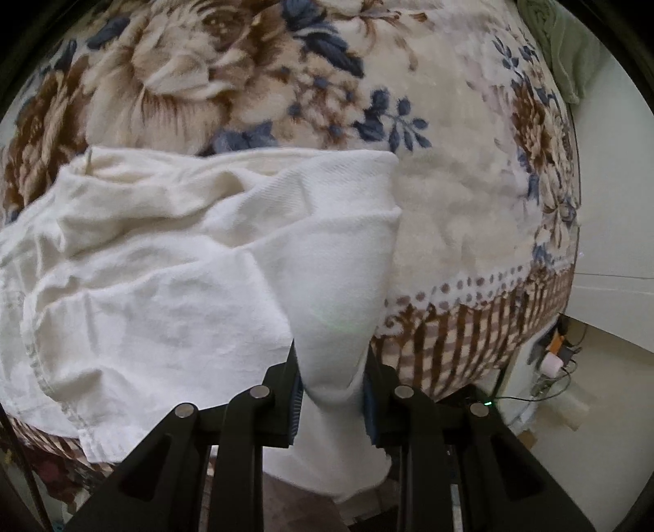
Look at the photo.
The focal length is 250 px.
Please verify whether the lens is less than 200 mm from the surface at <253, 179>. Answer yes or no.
Yes.
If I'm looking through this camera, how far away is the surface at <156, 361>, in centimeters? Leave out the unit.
14.5
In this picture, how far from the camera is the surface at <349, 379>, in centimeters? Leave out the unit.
8.5
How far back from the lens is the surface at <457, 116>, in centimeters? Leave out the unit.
18.0
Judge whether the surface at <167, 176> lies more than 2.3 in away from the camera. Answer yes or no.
Yes.
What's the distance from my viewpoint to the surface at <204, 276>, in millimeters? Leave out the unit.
139
